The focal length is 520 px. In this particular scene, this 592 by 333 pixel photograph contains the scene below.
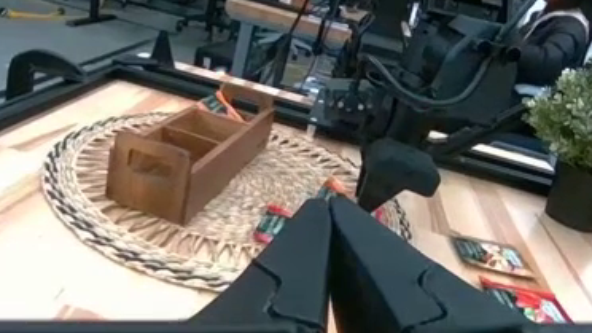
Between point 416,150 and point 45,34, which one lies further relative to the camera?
point 45,34

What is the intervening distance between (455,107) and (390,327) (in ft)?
1.199

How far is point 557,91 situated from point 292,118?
356 millimetres

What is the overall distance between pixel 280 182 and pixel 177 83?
0.993 feet

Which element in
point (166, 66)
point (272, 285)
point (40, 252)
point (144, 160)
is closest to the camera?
point (272, 285)

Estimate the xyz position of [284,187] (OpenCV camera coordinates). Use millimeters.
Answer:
(-13, 22, 568)

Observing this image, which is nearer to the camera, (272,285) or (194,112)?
(272,285)

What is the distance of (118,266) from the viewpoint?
386 millimetres

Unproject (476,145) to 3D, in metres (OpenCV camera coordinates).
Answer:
(0.262, -0.031, 0.754)

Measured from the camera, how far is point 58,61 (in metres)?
0.660

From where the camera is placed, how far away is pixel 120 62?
0.798m

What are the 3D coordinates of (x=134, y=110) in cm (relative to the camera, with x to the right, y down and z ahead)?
(-21.4, -7.4, 67.6)

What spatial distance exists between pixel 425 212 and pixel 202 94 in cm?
37.5

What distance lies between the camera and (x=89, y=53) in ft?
11.883

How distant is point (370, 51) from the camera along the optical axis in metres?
0.671

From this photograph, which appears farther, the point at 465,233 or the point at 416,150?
the point at 465,233

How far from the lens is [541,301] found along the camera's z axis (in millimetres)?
479

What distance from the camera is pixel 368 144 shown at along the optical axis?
0.537m

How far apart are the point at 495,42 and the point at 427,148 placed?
0.472 ft

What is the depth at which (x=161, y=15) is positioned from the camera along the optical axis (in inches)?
191.35

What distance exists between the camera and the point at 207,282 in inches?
15.44

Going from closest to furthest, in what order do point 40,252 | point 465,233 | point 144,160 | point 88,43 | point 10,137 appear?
point 40,252, point 144,160, point 10,137, point 465,233, point 88,43

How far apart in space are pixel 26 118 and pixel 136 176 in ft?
0.725
